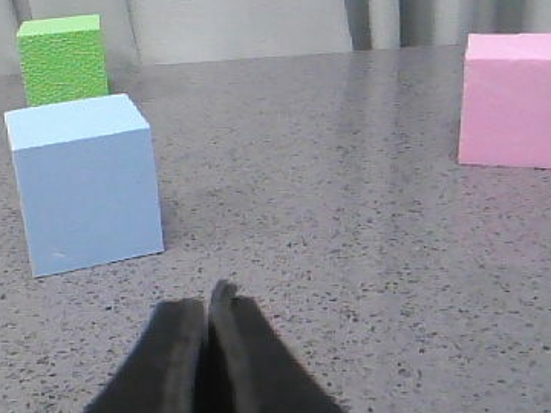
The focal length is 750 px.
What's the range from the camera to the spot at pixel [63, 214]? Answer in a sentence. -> From the lens, the spot at pixel [63, 214] is about 32.0 centimeters away.
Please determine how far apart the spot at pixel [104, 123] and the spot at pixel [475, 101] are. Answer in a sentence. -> Between the spot at pixel [104, 123] and the spot at pixel [475, 101], the distance is 20.0 centimeters.
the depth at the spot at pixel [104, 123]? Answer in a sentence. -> The distance between the lens and the spot at pixel [104, 123] is 32.9 centimeters.
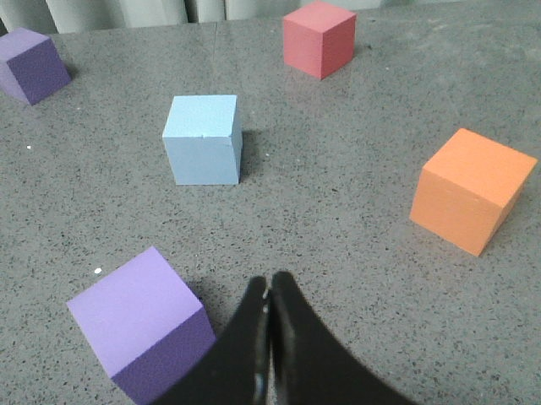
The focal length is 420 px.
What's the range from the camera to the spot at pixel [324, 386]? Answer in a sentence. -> From the lens, the spot at pixel [324, 386] is about 6.5 centimeters away.
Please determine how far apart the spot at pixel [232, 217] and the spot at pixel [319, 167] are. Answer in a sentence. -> Between the spot at pixel [232, 217] and the spot at pixel [319, 167], the distance is 10.1 centimeters.
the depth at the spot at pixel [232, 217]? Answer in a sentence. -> The distance between the lens and the spot at pixel [232, 217] is 37.0 centimeters.
